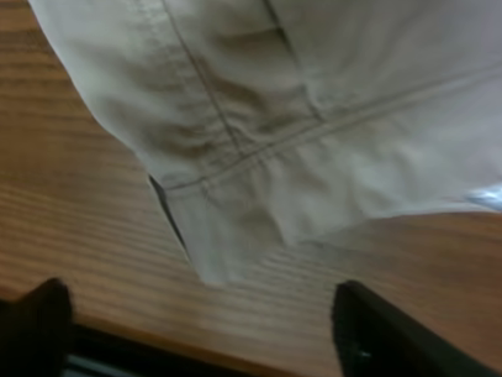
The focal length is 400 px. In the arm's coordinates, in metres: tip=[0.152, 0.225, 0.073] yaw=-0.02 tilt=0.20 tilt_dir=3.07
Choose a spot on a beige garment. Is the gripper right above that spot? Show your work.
Beige garment: at (334, 77)
Where the gripper would land: (227, 204)
Error right in the picture ≈ 0.031 m
Error up in the picture ≈ 0.042 m
Picture right, in the arm's axes = (cos(yaw), sin(yaw)) = (cos(-0.02), sin(-0.02)) = (1.000, -0.020)
Picture up, in the arm's axes = (-sin(yaw), cos(yaw)) = (0.020, 1.000)
Move = error right × picture right + error up × picture up = 0.031 × (1.000, -0.020) + 0.042 × (0.020, 1.000) = (0.032, 0.041) m
New position = tip + move = (0.152, 0.225) + (0.032, 0.041) = (0.184, 0.266) m
Length of the move = √(0.032² + 0.041²) = 0.052 m
Lined up (within 0.02 m)? 0.052 ≥ 0.02, so no
